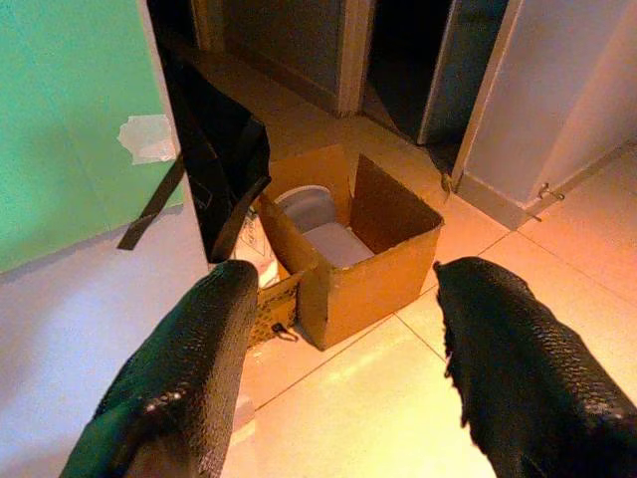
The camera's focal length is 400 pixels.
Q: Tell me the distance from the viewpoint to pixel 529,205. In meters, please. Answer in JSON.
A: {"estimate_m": 1.120}
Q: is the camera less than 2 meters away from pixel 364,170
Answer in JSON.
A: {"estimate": true}
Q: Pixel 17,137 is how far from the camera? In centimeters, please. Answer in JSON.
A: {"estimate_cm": 27.9}
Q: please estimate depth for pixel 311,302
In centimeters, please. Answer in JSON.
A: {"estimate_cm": 86.0}
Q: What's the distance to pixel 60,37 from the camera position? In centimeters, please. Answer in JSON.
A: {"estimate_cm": 25.9}
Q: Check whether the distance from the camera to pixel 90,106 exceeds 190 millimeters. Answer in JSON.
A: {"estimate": true}
